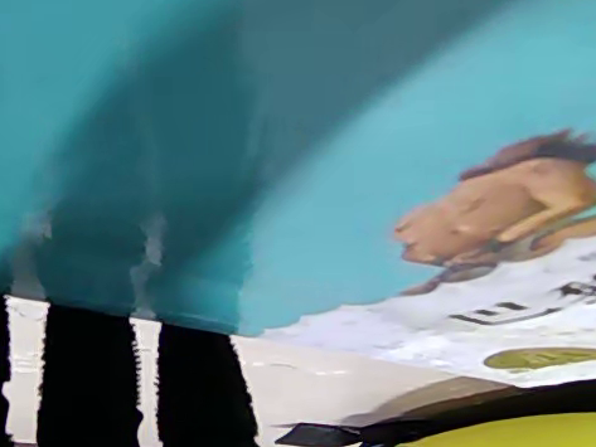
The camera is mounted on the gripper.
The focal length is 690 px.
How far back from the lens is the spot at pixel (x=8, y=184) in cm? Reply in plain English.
The spot at pixel (x=8, y=184) sits 8.7 centimetres from the camera.

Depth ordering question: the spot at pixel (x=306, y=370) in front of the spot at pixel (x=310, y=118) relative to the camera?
No

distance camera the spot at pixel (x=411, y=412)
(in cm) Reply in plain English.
The spot at pixel (x=411, y=412) sits 34.0 centimetres from the camera.

